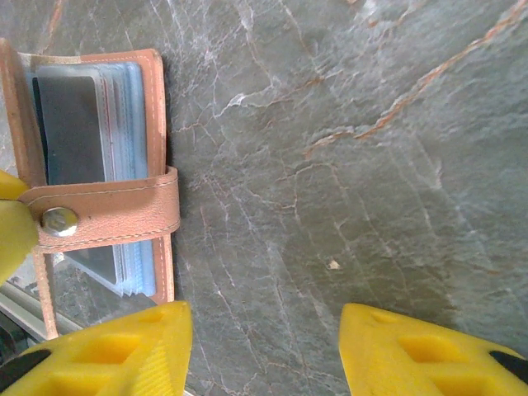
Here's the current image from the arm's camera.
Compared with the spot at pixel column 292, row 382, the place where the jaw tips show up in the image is higher.
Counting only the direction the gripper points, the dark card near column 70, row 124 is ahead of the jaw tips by 5 centimeters.
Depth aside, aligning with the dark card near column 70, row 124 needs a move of 7 centimeters to the left and 4 centimeters up.
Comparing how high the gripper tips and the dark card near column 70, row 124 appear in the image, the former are lower.
